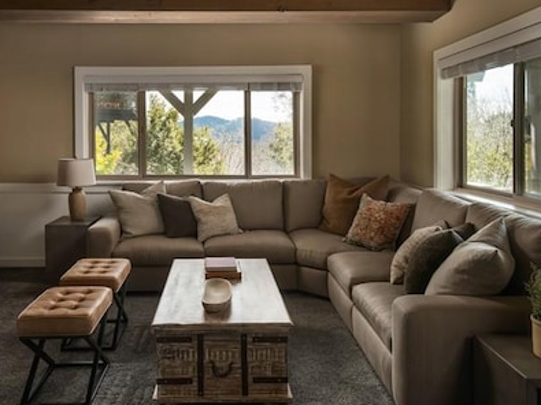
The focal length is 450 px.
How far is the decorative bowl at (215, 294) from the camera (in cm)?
238.7
